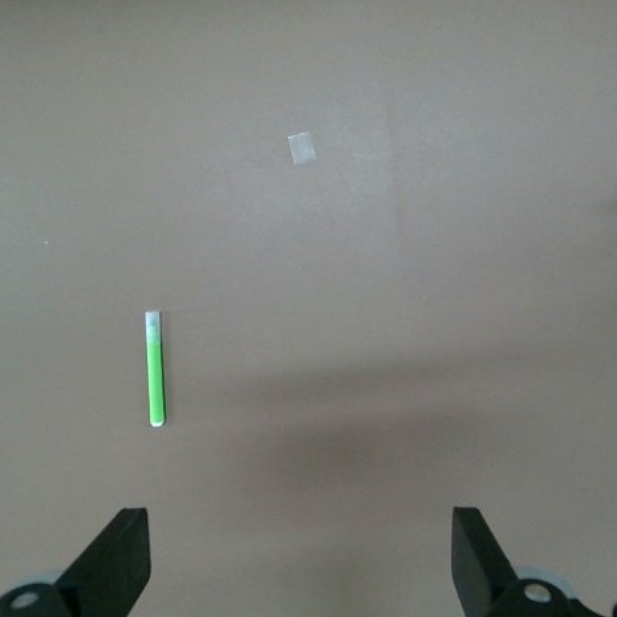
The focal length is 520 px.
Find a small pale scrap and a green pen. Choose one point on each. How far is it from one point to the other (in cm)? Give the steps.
Small pale scrap: pixel (301, 149), depth ≈ 54.3 cm
Green pen: pixel (151, 317), depth ≈ 57.5 cm
Gap across the image ≈ 24.6 cm
Depth gap = 57.5 - 54.3 = 3.2 cm
Total distance = √(gap across the image² + depth gap²) = √(24.6² + 3.2²) = 24.8 cm
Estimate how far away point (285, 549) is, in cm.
60.9
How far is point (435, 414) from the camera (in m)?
0.58
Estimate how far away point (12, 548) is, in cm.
62.6
